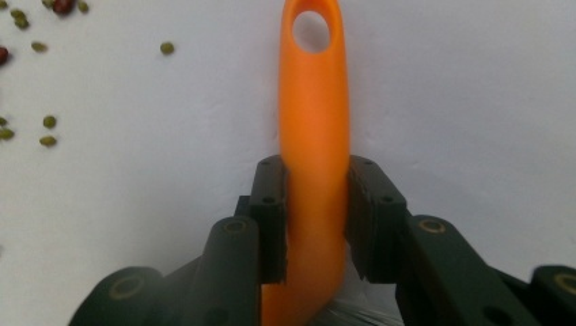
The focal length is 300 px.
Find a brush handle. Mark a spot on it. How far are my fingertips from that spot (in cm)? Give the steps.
Where the fingertips would meet: pixel (310, 179), depth ≈ 11.2 cm
Brush handle: pixel (313, 156), depth ≈ 8.6 cm
Ahead = object depth − fingertip depth = 8.6 − 11.2 = -2.6 cm
Right of the fingertips ≈ -0.1 cm
Down from the fingertips ≈ -0.8 cm
Total distance = √(ahead² + right² + down²) = √((-2.6)² + (-0.1)² + (-0.8)²) = 2.7 cm
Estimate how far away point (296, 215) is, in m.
0.085
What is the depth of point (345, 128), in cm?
8.9
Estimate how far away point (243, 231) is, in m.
0.067
